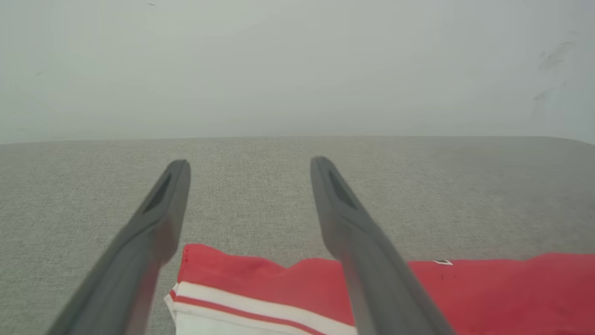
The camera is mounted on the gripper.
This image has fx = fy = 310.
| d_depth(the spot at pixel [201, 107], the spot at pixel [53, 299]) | 368 millimeters |
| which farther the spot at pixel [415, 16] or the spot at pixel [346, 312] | the spot at pixel [415, 16] |
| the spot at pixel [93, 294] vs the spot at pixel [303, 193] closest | the spot at pixel [93, 294] |
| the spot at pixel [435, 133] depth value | 733 millimeters |
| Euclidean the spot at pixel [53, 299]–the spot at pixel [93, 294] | 210 millimeters |
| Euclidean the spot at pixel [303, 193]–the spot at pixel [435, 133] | 517 millimeters |
